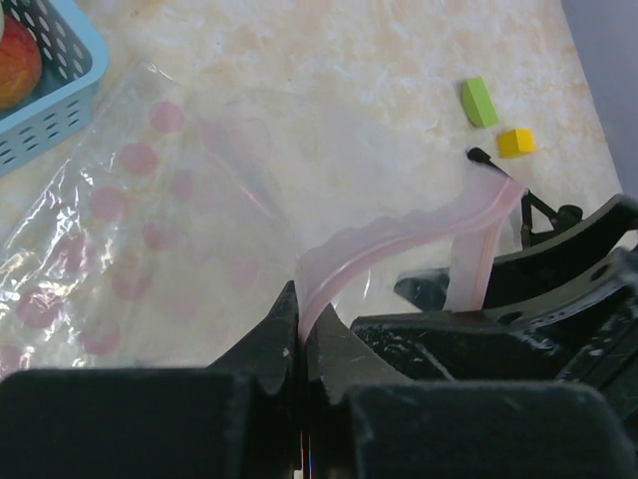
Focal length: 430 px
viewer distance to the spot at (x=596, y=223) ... 194 millimeters.
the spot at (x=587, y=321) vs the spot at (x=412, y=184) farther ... The spot at (x=412, y=184).
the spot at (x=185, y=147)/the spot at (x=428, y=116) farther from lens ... The spot at (x=428, y=116).
